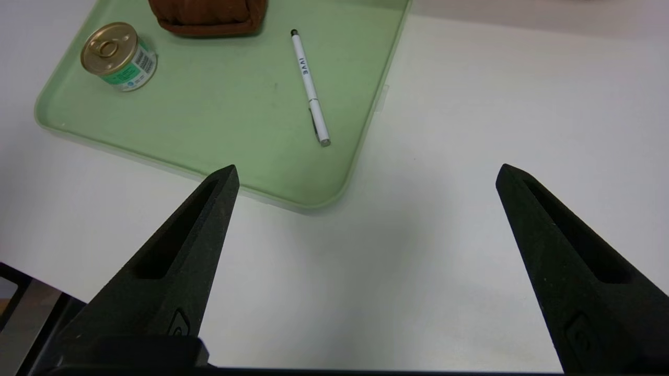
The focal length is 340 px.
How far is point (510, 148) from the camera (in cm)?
28.1
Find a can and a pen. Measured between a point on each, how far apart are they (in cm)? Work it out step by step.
Can: pixel (119, 56), depth ≈ 34.8 cm
Pen: pixel (310, 86), depth ≈ 32.4 cm
Gap across the image ≈ 20.3 cm
Depth gap = 34.8 - 32.4 = 2.4 cm
Straight-line distance = sqrt(gap across the image^2 + depth gap^2) = sqrt(20.3^2 + 2.4^2) = 20.4 cm
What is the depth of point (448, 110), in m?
0.30
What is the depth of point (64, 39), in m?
0.42
